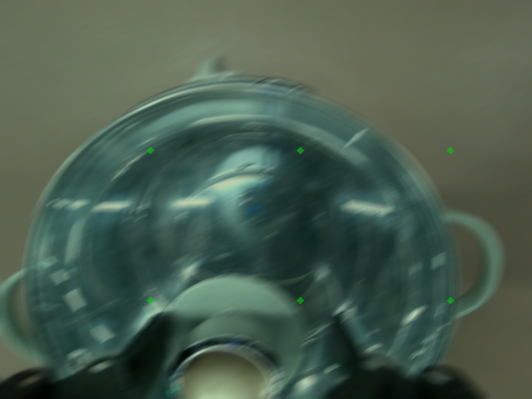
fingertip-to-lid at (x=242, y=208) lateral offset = 0.5 centimetres to the left
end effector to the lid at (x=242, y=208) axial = 2.3 centimetres
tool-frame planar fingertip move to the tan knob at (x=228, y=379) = 0.6 centimetres to the left, 0.5 centimetres down
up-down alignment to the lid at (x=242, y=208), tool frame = 5.8 centimetres up
